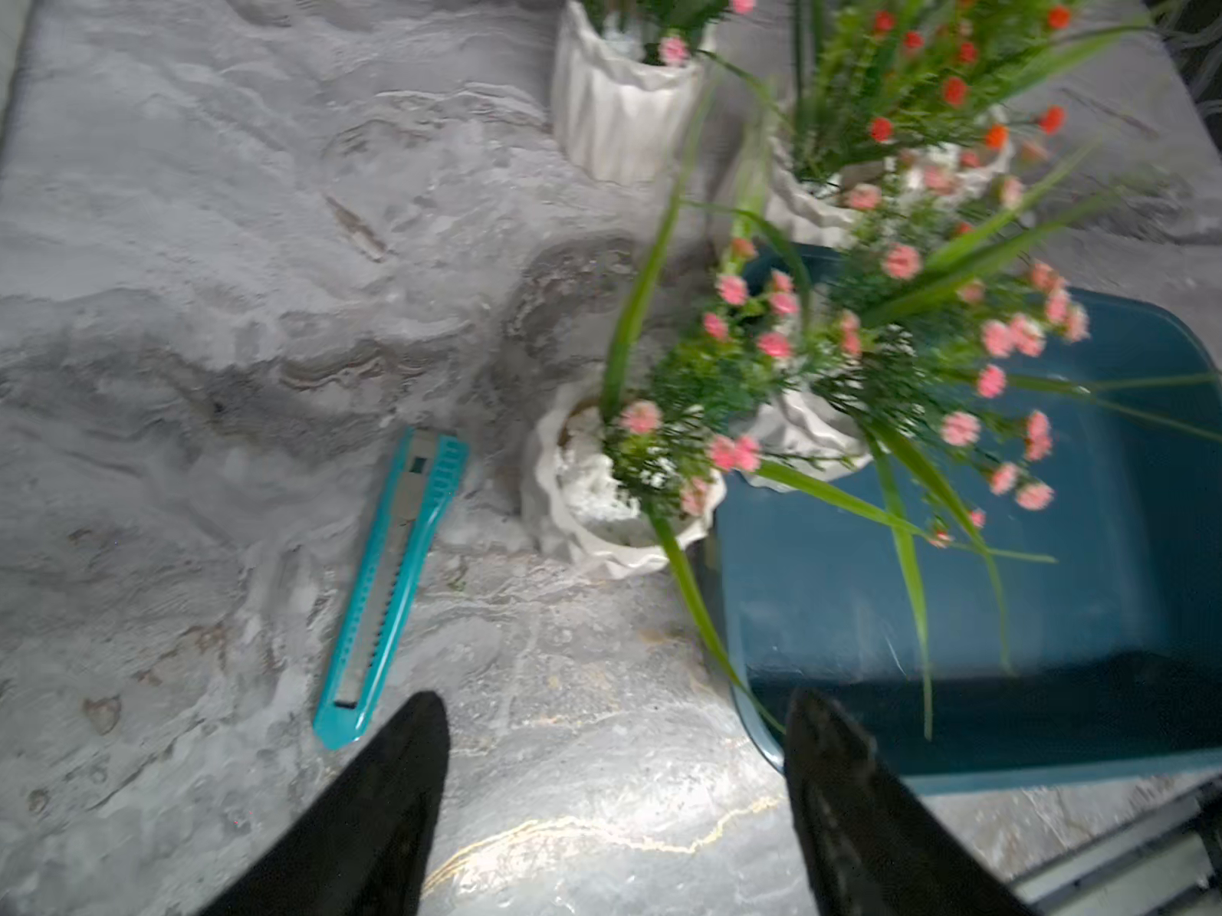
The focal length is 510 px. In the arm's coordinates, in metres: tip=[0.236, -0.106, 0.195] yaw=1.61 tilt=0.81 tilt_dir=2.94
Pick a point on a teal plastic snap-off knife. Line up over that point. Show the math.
Teal plastic snap-off knife: at (428, 464)
Going straight down, the gripper lands at: (535, 656)
Offset right in the picture ≈ -0.060 m
Offset up in the picture ≈ 0.087 m
Picture right, in the arm's axes = (cos(yaw), sin(yaw)) = (cos(1.61), sin(1.61)) = (-0.039, 0.999)
Picture up, in the arm's axes = (-sin(yaw), cos(yaw)) = (-0.999, -0.039)
Move = offset right · picture right + offset up · picture up = -0.060 · (-0.039, 0.999) + 0.087 · (-0.999, -0.039) = (-0.085, -0.063) m
Goal = tip + move = (0.236, -0.106) + (-0.085, -0.063) = (0.151, -0.169) m
Length of the move = √((-0.085)² + (-0.063)²) = 0.106 m
Lined up before the move (within 0.02 m)? 0.106 ≥ 0.02, so no
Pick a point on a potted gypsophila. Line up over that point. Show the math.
Potted gypsophila: at (627, 62)
Going straight down, the gripper lands at: (535, 656)
Offset right in the picture ≈ 0.027 m
Offset up in the picture ≈ 0.280 m
Picture right, in the arm's axes = (cos(yaw), sin(yaw)) = (cos(1.61), sin(1.61)) = (-0.039, 0.999)
Picture up, in the arm's axes = (-sin(yaw), cos(yaw)) = (-0.999, -0.039)
Move = offset right · picture right + offset up · picture up = 0.027 · (-0.039, 0.999) + 0.280 · (-0.999, -0.039) = (-0.281, 0.016) m
Goal = tip + move = (0.236, -0.106) + (-0.281, 0.016) = (-0.045, -0.090) m
Length of the move = √((-0.281)² + 0.016²) = 0.281 m
Lined up before the move (within 0.02 m)? 0.281 ≥ 0.02, so no
